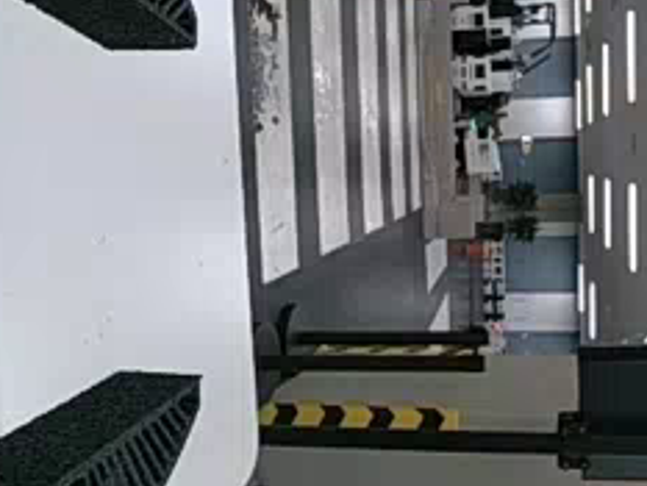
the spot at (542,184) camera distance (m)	10.76
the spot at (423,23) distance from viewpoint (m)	6.55
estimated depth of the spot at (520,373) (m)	2.62
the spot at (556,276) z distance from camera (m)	10.67
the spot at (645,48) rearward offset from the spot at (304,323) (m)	3.86
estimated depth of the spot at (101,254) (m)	0.43
